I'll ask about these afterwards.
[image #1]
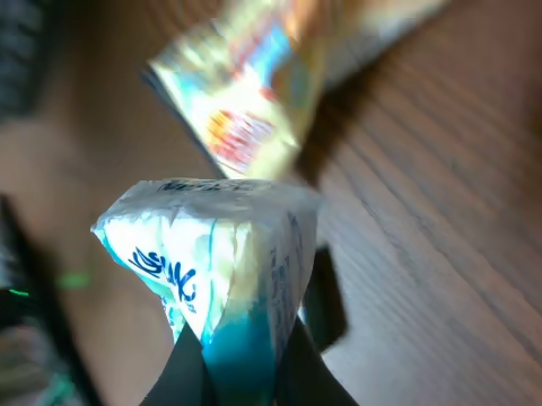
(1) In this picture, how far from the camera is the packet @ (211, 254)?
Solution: 69 mm
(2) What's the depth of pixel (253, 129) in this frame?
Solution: 187 mm
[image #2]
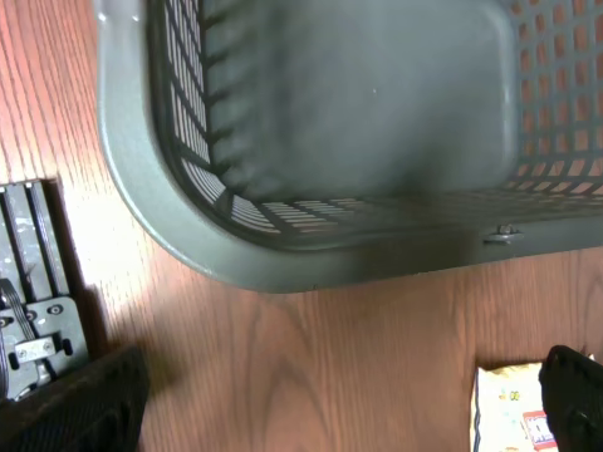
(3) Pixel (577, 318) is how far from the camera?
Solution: 550 mm
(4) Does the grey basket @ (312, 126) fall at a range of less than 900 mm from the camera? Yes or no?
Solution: yes
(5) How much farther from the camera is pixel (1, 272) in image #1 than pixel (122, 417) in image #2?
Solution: 424 mm
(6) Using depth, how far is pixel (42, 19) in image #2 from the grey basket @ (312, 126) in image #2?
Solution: 267 mm
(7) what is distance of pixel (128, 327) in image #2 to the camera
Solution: 422 mm
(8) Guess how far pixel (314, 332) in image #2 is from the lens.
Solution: 463 mm
